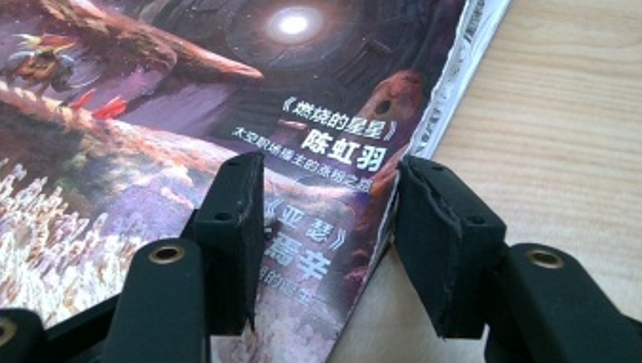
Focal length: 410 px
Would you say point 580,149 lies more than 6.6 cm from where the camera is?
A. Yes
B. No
A.
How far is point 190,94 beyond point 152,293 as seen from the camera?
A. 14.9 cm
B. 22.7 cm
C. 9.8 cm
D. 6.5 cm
D.
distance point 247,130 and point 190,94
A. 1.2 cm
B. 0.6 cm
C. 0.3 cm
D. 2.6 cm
D.
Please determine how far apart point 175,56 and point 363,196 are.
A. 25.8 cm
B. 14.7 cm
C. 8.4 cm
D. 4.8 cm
C.
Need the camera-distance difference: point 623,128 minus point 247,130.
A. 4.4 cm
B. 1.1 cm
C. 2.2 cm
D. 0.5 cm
C.
